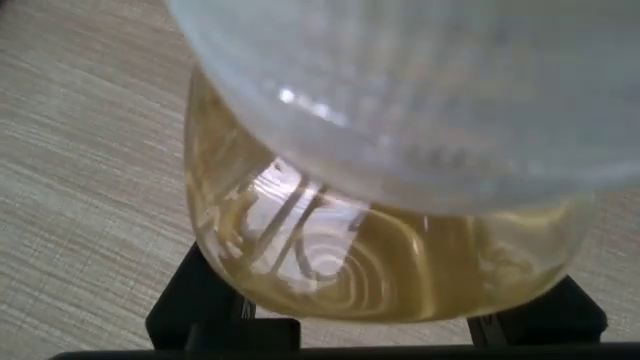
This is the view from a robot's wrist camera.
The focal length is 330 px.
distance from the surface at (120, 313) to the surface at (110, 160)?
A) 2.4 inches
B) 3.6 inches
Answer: B) 3.6 inches
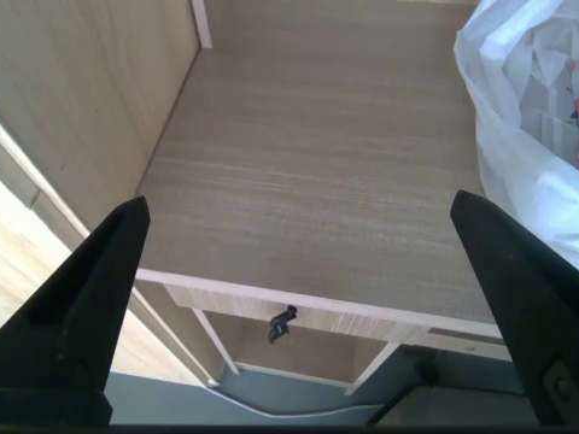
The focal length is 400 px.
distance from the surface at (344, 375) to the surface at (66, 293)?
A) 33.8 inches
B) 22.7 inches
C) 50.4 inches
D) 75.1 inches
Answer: A) 33.8 inches
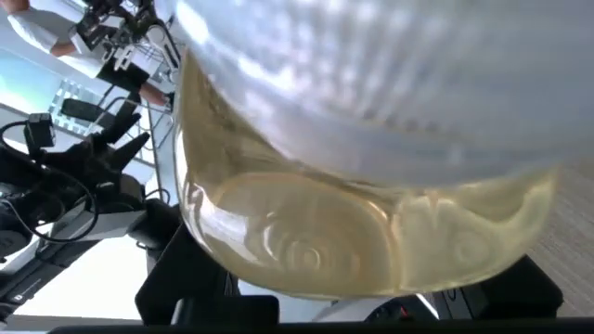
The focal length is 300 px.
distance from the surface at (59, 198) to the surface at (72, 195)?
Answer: 0.7 inches
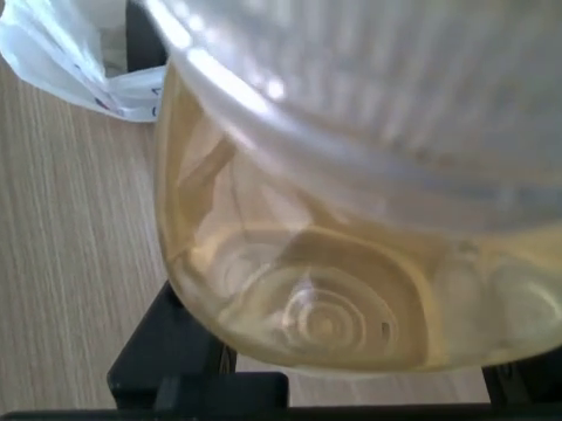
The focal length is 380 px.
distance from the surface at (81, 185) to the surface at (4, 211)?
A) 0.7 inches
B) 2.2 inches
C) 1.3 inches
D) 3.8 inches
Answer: B) 2.2 inches
